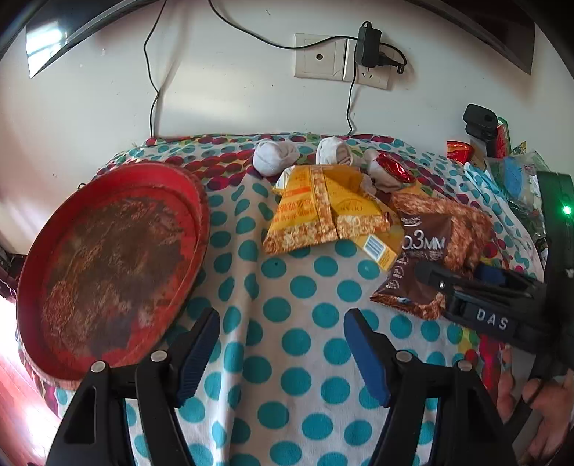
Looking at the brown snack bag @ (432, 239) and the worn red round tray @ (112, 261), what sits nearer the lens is the brown snack bag.
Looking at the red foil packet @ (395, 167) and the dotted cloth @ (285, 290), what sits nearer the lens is the dotted cloth.
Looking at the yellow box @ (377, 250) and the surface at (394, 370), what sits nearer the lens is the surface at (394, 370).
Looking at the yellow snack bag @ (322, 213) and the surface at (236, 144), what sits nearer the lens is the yellow snack bag @ (322, 213).
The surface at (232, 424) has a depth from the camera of 11 cm.
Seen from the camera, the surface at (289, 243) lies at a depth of 21 cm.
